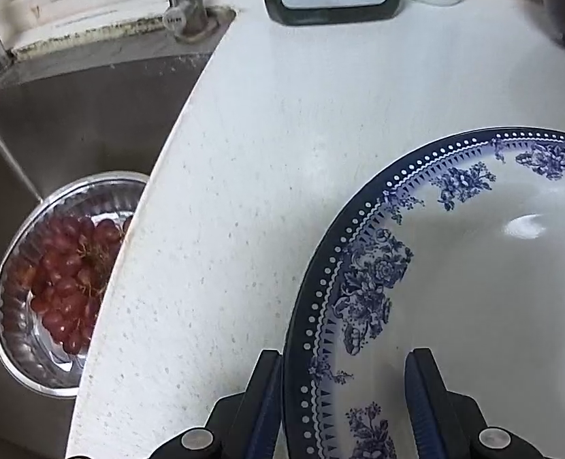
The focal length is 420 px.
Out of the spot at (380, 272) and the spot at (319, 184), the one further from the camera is the spot at (319, 184).
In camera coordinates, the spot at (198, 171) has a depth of 21.4 centimetres.
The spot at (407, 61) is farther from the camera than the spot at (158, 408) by 10.9 centimetres.
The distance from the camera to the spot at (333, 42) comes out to 27.5 centimetres.
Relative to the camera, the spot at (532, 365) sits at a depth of 12.0 centimetres.
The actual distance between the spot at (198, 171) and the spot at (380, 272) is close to 11.9 centimetres.
